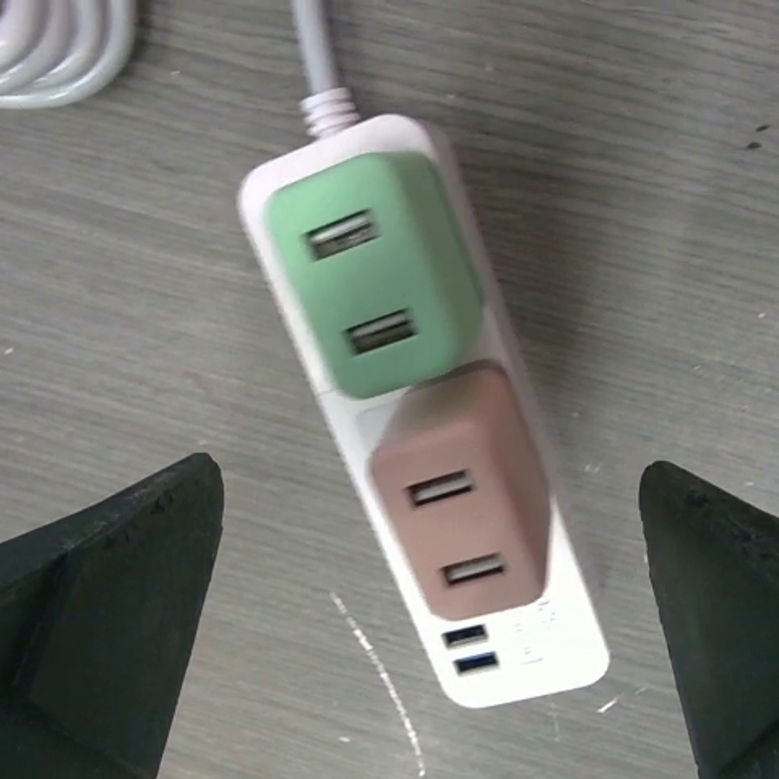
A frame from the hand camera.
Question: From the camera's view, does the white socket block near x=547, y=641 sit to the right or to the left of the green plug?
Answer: right

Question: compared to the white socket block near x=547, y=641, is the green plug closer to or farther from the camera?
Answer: closer

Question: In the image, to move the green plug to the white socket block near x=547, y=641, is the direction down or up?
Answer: down

